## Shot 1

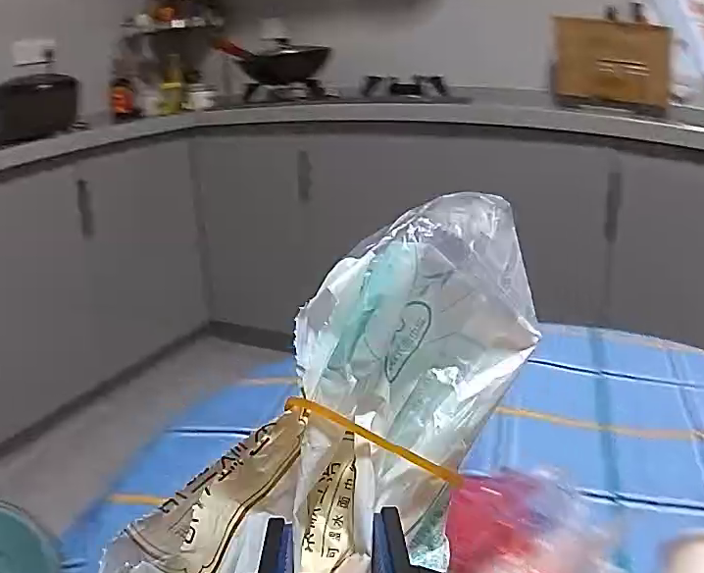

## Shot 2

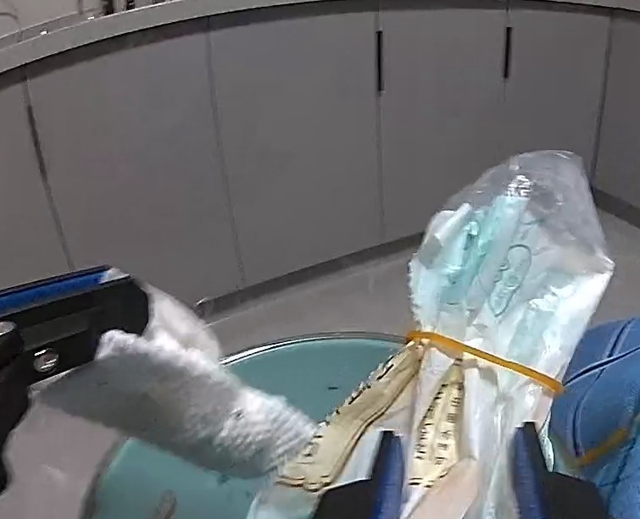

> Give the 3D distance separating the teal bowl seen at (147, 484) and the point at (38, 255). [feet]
3.2 feet
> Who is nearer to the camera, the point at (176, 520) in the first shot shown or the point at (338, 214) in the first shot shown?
the point at (176, 520) in the first shot shown
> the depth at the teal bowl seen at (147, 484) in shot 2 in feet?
0.8 feet
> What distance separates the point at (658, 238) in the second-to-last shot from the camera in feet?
4.2 feet
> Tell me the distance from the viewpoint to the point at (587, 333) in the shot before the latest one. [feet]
1.8 feet
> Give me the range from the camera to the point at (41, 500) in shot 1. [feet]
4.0 feet
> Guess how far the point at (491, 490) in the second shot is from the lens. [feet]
0.3 feet
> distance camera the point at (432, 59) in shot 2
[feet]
4.0 feet
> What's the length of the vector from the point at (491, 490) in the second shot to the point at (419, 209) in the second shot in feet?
4.5 feet
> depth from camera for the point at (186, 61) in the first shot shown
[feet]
7.6 feet
